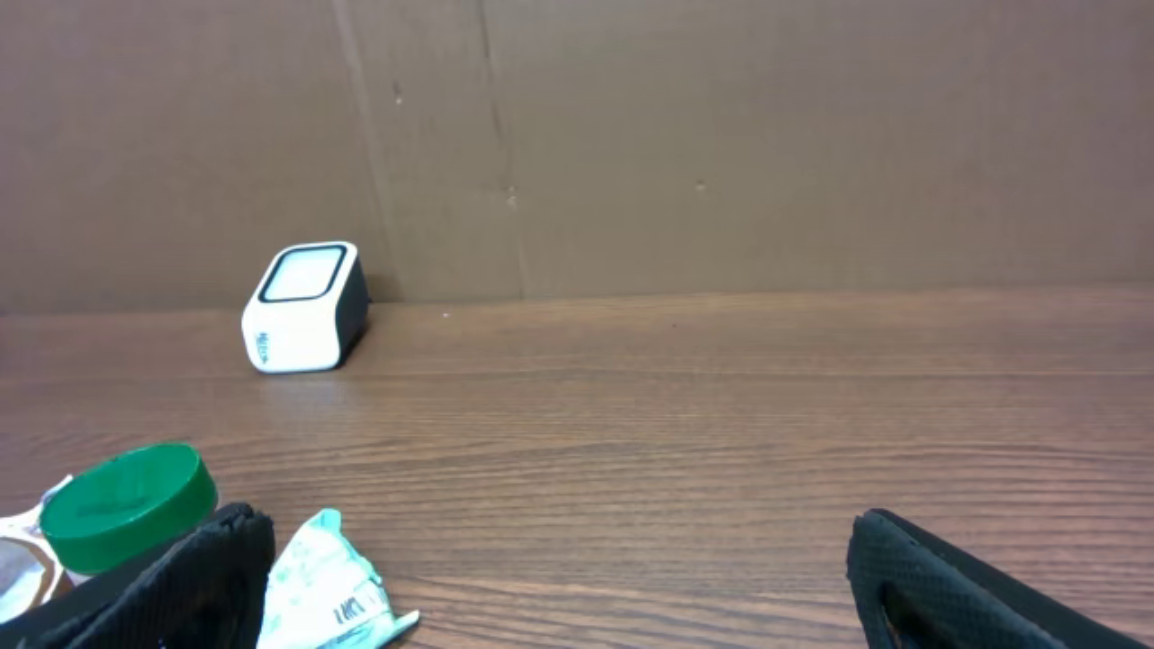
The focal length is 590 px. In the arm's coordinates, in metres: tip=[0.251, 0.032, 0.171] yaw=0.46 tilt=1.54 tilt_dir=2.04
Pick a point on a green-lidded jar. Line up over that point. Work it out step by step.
Green-lidded jar: at (141, 496)
Going straight down, the gripper lands: below the image
Error right in the image ≈ -0.216 m
Error up in the image ≈ 0.137 m
Image right, in the arm's axes = (cos(yaw), sin(yaw)) = (cos(0.46), sin(0.46)) = (0.896, 0.444)
Image up, in the arm's axes = (-sin(yaw), cos(yaw)) = (-0.444, 0.896)
Move = error right * image right + error up * image up = -0.216 * (0.896, 0.444) + 0.137 * (-0.444, 0.896) = (-0.254, 0.027) m
New position = tip + move = (0.251, 0.032) + (-0.254, 0.027) = (-0.003, 0.059) m
Distance to move = sqrt((-0.254)^2 + 0.027^2) = 0.255 m
Lined up before the move (within 0.02 m)? 0.255 >= 0.02, so no
